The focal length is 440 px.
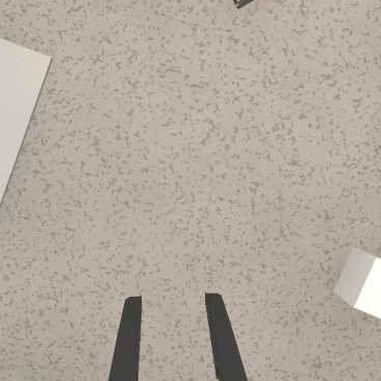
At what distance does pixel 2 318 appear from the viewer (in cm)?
21.3

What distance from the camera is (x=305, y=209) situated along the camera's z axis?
0.218 meters

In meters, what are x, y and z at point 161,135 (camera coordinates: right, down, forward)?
(-0.014, -0.027, 0.212)

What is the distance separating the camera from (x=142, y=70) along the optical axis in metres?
0.209

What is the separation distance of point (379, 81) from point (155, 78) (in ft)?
0.354

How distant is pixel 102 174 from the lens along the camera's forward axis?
21.1 cm

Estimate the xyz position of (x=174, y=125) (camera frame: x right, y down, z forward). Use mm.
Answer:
(-8, -32, 212)

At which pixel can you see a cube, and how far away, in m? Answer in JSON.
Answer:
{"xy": [379, 287], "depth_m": 0.198}

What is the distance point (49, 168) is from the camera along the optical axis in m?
0.209

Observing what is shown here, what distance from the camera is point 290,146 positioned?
0.216 m

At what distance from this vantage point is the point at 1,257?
21.1 cm

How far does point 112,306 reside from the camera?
0.216 meters
